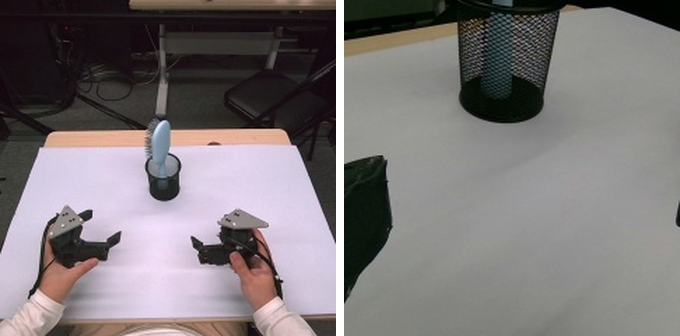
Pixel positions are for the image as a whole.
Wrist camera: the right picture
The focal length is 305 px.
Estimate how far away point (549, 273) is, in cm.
17.3
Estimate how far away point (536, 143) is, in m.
0.26
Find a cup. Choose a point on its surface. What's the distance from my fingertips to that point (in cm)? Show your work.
Where the fingertips would meet: pixel (541, 173), depth ≈ 11.2 cm
Cup: pixel (501, 66), depth ≈ 23.8 cm
Forward = object depth - fingertip depth = 23.8 - 11.2 = 12.6 cm
Right of the fingertips ≈ -2.0 cm
Down from the fingertips ≈ -8.2 cm
Straight-line distance = √(forward² + right² + down²) = √(12.6² + (-2.0)² + (-8.2)²) = 15.2 cm
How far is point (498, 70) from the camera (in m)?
0.24
